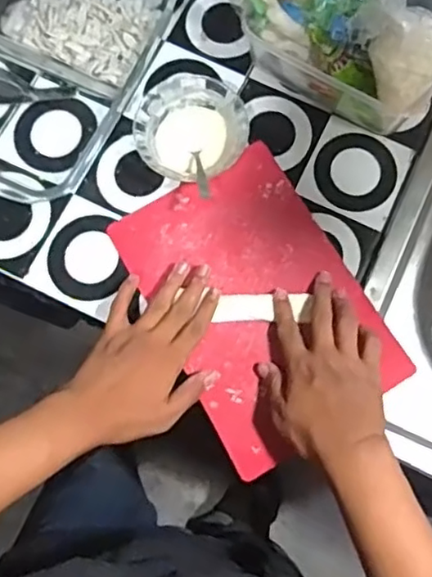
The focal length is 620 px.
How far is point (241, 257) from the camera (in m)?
0.590
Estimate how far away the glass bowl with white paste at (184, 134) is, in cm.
62.7
